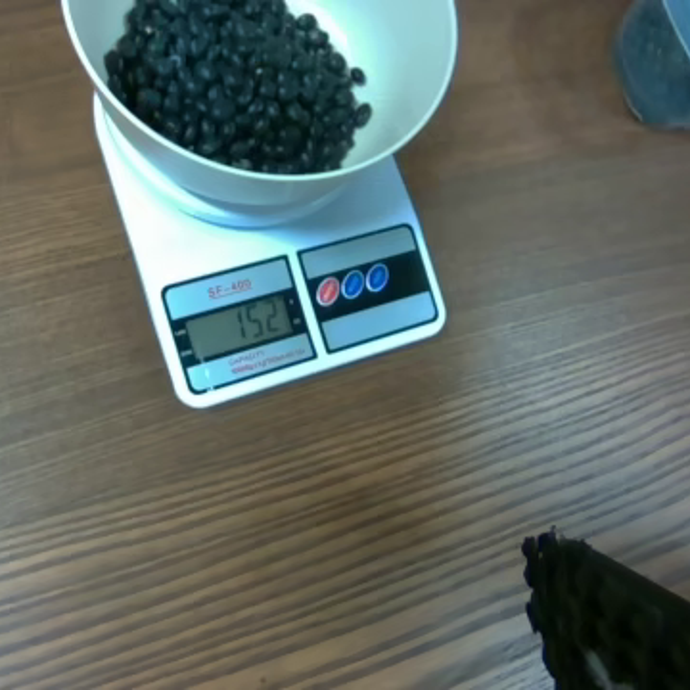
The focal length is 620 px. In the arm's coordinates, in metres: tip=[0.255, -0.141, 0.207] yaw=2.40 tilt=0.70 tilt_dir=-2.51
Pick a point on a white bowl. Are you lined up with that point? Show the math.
White bowl: pixel (393, 37)
Going straight down, the gripper lands at: (182, 513)
Error right in the picture ~ 0.093 m
Error up in the picture ~ 0.230 m
Picture right, in the arm's axes = (cos(yaw), sin(yaw)) = (cos(2.40), sin(2.40)) = (-0.737, 0.675)
Picture up, in the arm's axes = (-sin(yaw), cos(yaw)) = (-0.675, -0.737)
Move = error right * picture right + error up * picture up = 0.093 * (-0.737, 0.675) + 0.230 * (-0.675, -0.737) = (-0.224, -0.107) m
Target = tip + move = (0.255, -0.141) + (-0.224, -0.107) = (0.031, -0.248) m
Distance to move = sqrt((-0.224)**2 + (-0.107)**2) = 0.248 m
Lined up (within 0.02 m)? 0.248 >= 0.02, so no
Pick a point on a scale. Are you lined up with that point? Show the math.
Scale: pixel (290, 298)
Going straight down, the gripper lands at: (182, 513)
Error right in the picture ~ 0.051 m
Error up in the picture ~ 0.107 m
Picture right, in the arm's axes = (cos(yaw), sin(yaw)) = (cos(2.40), sin(2.40)) = (-0.737, 0.675)
Picture up, in the arm's axes = (-sin(yaw), cos(yaw)) = (-0.675, -0.737)
Move = error right * picture right + error up * picture up = 0.051 * (-0.737, 0.675) + 0.107 * (-0.675, -0.737) = (-0.110, -0.044) m
Target = tip + move = (0.255, -0.141) + (-0.110, -0.044) = (0.145, -0.185) m
Distance to move = sqrt((-0.110)**2 + (-0.044)**2) = 0.118 m
Lined up (within 0.02 m)? 0.118 >= 0.02, so no
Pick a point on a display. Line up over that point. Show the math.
Display: pixel (227, 332)
Going straight down, the gripper lands at: (182, 513)
Error right in the picture ~ 0.019 m
Error up in the picture ~ 0.088 m
Picture right, in the arm's axes = (cos(yaw), sin(yaw)) = (cos(2.40), sin(2.40)) = (-0.737, 0.675)
Picture up, in the arm's axes = (-sin(yaw), cos(yaw)) = (-0.675, -0.737)
Move = error right * picture right + error up * picture up = 0.019 * (-0.737, 0.675) + 0.088 * (-0.675, -0.737) = (-0.073, -0.052) m
Target = tip + move = (0.255, -0.141) + (-0.073, -0.052) = (0.182, -0.193) m
Distance to move = sqrt((-0.073)**2 + (-0.052)**2) = 0.090 m
Lined up before the move (within 0.02 m)? 0.090 >= 0.02, so no
